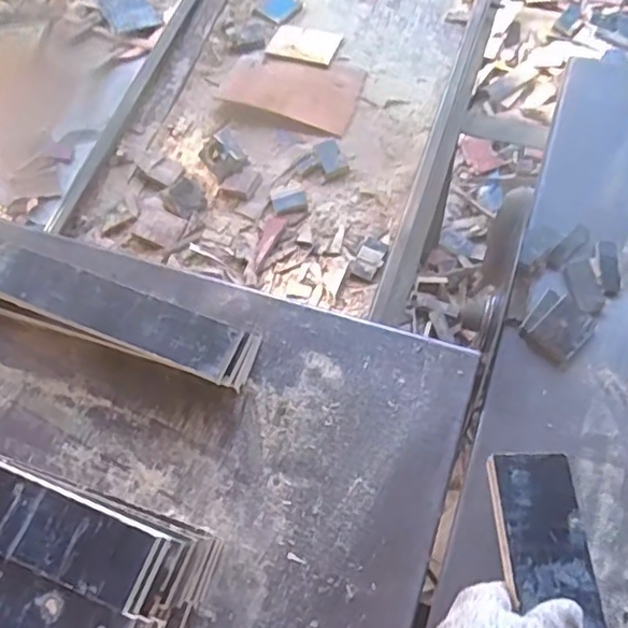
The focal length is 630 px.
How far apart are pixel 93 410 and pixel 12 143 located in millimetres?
1388

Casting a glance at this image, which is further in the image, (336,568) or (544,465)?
(336,568)

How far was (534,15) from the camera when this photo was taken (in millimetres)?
1595

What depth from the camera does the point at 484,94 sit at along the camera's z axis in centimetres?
155.3

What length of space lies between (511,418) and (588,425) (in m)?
0.079

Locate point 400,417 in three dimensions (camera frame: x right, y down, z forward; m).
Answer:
(0.095, 0.113, 0.694)

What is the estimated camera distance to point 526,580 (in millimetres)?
483

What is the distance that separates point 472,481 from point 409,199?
1.294ft

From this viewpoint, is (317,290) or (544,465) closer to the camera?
(544,465)

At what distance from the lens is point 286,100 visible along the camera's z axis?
978mm

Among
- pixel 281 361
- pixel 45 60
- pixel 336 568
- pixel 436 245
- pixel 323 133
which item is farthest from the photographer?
pixel 45 60

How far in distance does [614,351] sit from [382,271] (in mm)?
291

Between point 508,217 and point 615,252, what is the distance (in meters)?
0.296

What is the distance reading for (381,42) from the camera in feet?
3.395

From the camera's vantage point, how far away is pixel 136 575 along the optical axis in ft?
1.710

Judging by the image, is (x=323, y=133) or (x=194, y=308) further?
(x=323, y=133)

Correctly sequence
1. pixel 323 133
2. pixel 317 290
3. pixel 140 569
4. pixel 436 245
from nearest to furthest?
pixel 140 569
pixel 317 290
pixel 323 133
pixel 436 245

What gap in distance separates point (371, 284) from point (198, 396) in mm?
267

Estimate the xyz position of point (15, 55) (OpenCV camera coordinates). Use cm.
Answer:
(-93.7, -81.2, 199.2)

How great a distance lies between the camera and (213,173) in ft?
3.153

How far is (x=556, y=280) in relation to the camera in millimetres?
731

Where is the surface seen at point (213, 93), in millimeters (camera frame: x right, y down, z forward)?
(-163, -357, 1026)

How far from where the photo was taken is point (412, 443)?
0.681 meters
